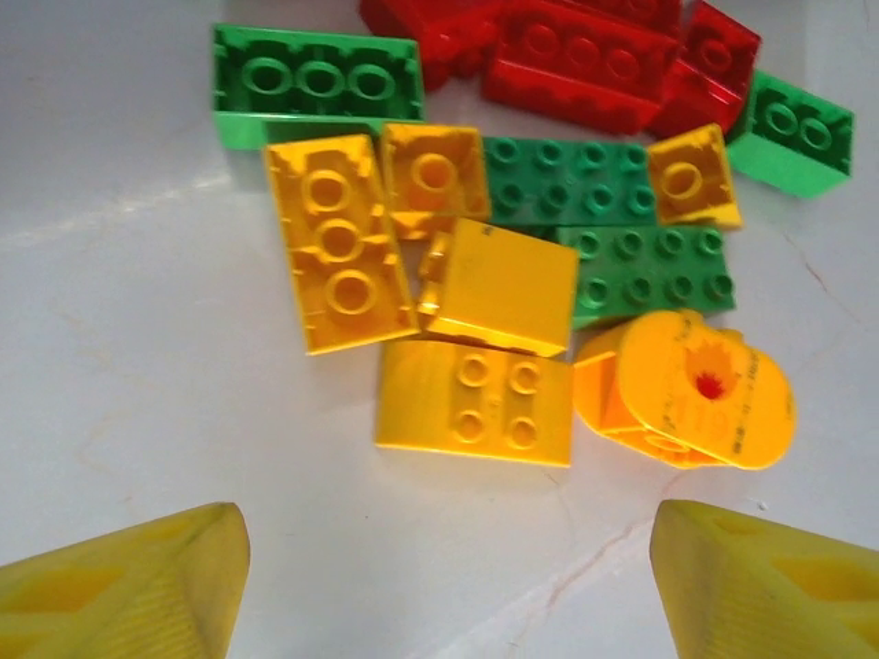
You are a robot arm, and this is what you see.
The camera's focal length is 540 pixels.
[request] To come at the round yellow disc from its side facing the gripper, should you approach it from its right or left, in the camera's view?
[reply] left
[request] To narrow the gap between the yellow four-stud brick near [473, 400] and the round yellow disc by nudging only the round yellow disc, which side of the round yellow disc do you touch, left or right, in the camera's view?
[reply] right
